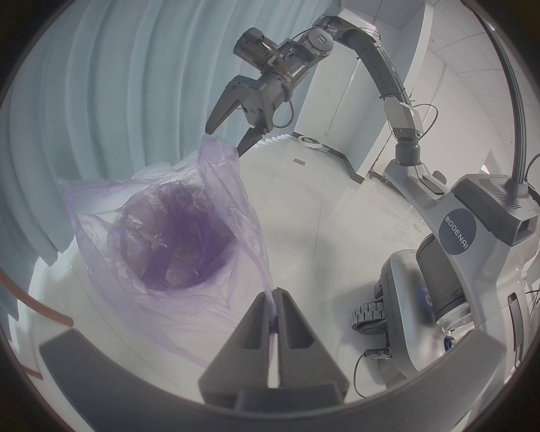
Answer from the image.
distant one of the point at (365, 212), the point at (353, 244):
The point at (365, 212)
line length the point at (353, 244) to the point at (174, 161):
94 centimeters
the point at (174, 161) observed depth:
57 centimeters
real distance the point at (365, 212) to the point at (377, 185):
128 centimeters
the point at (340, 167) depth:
178 centimeters
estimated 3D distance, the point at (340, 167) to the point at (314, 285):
178 centimeters
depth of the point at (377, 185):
184 centimeters
